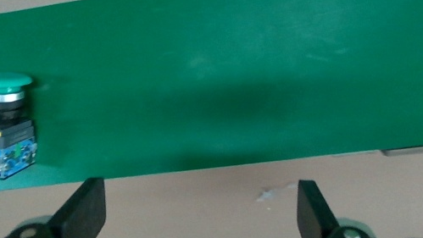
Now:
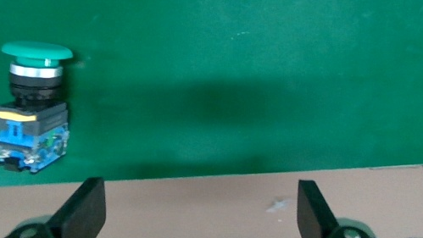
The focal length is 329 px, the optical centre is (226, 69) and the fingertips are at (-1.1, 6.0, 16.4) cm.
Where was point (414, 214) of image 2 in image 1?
[390, 197]
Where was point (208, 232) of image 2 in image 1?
[202, 223]
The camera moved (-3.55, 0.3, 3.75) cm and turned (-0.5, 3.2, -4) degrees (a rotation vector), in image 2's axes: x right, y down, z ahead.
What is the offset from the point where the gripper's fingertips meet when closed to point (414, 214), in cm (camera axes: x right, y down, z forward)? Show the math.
In image 1: (390, 197)
Lens distortion: small
With the camera's turn undone = (390, 197) rotated by (0.5, -3.2, 4) degrees = (358, 201)
Disparity in x = 358 − 414 = -56 px
Pixels from centre = 358 − 226 = 132 px
Depth = (focal length × move right − pixels from centre × move ahead) / disparity = (329 × (-3.55) − 132 × 3.75) / (-56) = (-1167.95 − 495) / (-56) = -1662.95 / (-56) = 29.7 cm
Right of the camera ≈ 17.2 cm
Down from the camera ≈ 13.3 cm
Offset = (right, down, depth) − fingertips = (17.2, 13.3, 29.7) − (-1.1, 6.0, 16.4) = (18.3, 7.3, 13.3) cm
Between the fingers? no
